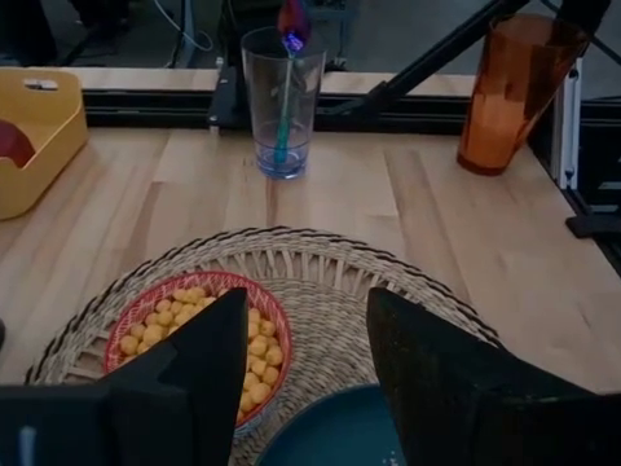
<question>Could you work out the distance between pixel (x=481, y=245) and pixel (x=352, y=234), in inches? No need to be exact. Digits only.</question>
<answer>5</answer>
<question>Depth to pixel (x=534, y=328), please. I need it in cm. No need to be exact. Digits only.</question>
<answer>36</answer>
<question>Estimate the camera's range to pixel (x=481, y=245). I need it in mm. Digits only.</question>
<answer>432</answer>
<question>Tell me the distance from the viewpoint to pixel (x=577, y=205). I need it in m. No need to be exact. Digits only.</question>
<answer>0.49</answer>
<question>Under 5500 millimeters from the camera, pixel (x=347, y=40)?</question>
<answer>yes</answer>
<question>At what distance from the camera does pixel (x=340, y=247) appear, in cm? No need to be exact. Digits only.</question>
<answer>41</answer>
